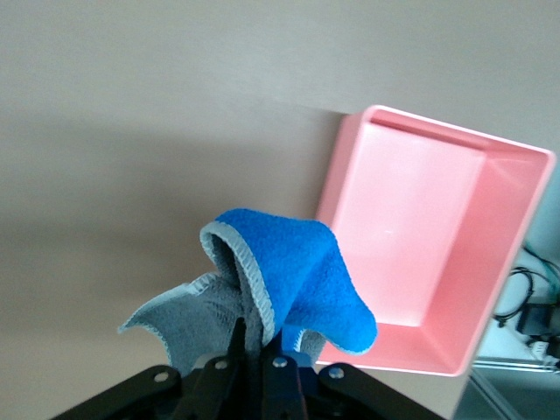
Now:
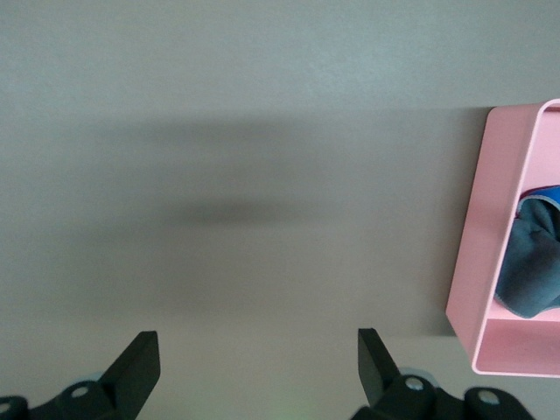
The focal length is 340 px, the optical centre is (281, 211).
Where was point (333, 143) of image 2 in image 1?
[195, 118]
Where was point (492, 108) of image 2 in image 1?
[344, 115]
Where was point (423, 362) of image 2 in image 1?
hidden
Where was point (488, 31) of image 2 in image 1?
[347, 43]
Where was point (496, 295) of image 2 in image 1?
hidden
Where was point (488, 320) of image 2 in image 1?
hidden
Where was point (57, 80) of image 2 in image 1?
out of view
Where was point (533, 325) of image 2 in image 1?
hidden
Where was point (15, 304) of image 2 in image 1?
out of view
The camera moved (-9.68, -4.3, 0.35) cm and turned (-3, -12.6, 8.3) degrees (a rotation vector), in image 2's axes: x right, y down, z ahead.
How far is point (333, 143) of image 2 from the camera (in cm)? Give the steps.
Match in image 1: (195, 118)
Lens distortion: small
Corrected for the turn = (195, 118) rotated by (3, 12.6, -8.3) degrees = (257, 110)
Shift in x = 257 − 333 = -76 px
Pixels from centre = 257 − 281 = -24 px
Depth = (focal length × move right − pixels from centre × move ahead) ÷ shift = (340 × (-9.68) − (-24) × 0.35) ÷ (-76) = (-3291.2 − (-8.4)) ÷ (-76) = -3282.8 ÷ (-76) = 43.2 cm
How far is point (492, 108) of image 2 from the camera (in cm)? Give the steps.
Match in image 1: (344, 115)
Lens distortion: small
Corrected for the turn = (344, 115) rotated by (3, 12.6, -8.3) degrees = (410, 74)
Shift in x = 410 − 492 = -82 px
Pixels from centre = 410 − 281 = 129 px
Depth = (focal length × move right − pixels from centre × move ahead) ÷ shift = (340 × (-9.68) − 129 × 0.35) ÷ (-82) = (-3291.2 − 45.15) ÷ (-82) = -3336.35 ÷ (-82) = 40.7 cm
